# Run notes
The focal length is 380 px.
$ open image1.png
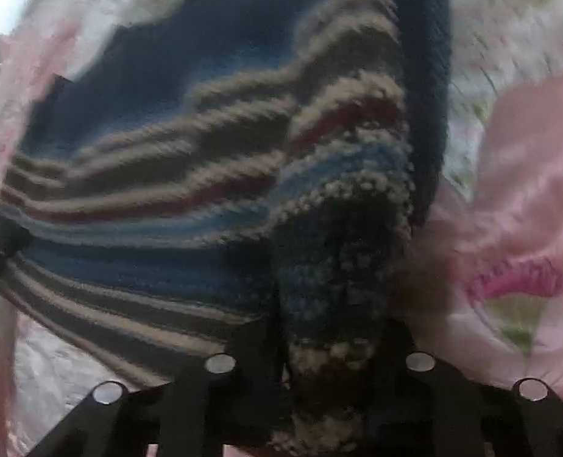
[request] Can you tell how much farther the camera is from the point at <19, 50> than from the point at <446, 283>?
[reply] 19.2 in.
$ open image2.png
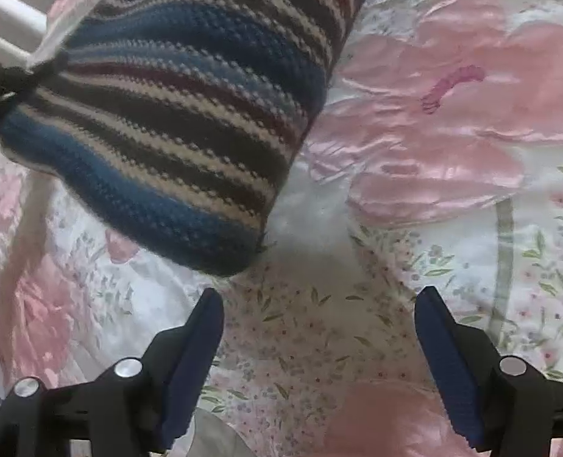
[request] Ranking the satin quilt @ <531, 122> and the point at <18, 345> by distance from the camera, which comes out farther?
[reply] The point at <18, 345>.
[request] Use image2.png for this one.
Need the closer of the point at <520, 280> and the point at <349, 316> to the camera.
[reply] The point at <520, 280>.
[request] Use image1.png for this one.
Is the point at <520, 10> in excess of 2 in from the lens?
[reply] Yes.
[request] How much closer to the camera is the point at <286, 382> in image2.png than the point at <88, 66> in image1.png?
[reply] 6.0 in.
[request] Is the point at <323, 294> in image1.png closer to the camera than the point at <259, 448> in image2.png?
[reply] Yes.
